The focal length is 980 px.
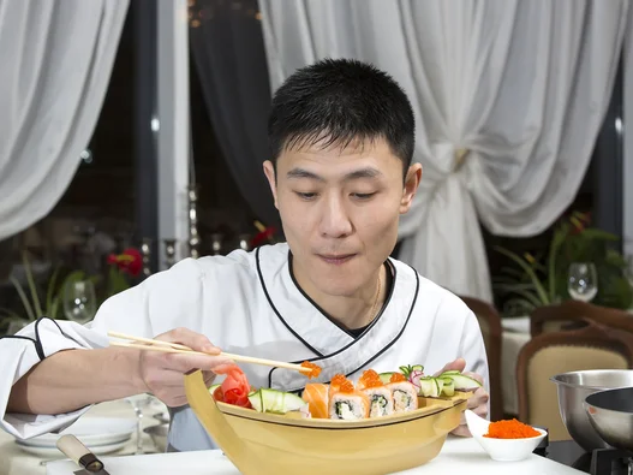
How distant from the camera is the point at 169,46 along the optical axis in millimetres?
4558

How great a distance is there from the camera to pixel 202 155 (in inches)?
182

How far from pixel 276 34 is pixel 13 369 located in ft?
10.9

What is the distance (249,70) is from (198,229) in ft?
2.60

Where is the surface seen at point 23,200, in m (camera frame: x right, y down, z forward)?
(-1.22, -0.15, 4.09)

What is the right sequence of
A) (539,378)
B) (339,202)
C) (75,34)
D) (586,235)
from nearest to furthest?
(339,202), (539,378), (75,34), (586,235)

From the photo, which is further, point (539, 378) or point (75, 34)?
point (75, 34)

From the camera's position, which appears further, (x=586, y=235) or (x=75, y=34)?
(x=586, y=235)

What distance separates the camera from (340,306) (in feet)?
5.68

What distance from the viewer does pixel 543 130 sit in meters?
5.25

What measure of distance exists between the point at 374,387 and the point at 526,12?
4.37 meters

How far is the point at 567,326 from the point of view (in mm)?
3631

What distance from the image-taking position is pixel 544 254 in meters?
5.30

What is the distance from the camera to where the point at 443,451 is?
1362 millimetres

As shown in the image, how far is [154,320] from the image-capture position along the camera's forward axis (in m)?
1.73

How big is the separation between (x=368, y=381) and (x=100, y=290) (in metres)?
3.17

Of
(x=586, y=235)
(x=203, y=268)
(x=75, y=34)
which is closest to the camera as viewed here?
(x=203, y=268)

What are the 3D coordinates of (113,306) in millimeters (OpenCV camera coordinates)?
(-354, 120, 1717)

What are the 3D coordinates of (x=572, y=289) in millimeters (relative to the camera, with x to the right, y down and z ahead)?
(1076, 217, 4128)

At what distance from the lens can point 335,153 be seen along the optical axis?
1541 mm

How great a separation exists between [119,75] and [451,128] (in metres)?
1.62

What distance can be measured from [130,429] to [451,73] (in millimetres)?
3348

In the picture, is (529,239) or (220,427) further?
(529,239)
